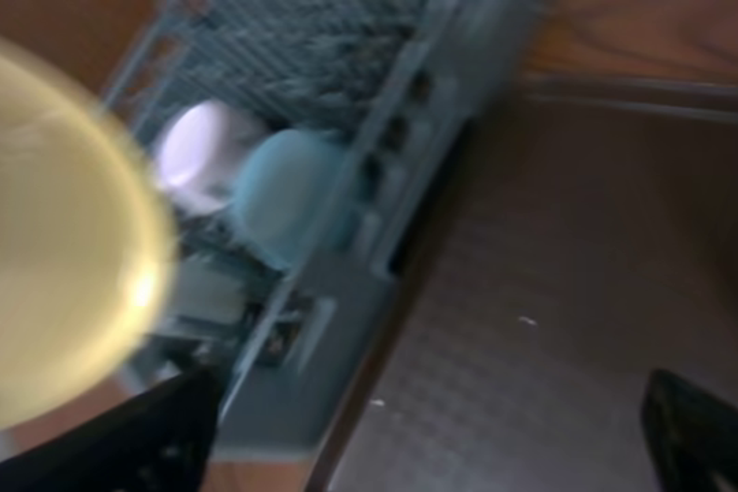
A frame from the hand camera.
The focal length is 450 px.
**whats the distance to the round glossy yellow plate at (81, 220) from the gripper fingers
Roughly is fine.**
~21 cm.

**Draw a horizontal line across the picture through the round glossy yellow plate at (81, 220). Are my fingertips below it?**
Yes.

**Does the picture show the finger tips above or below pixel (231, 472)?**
Above.

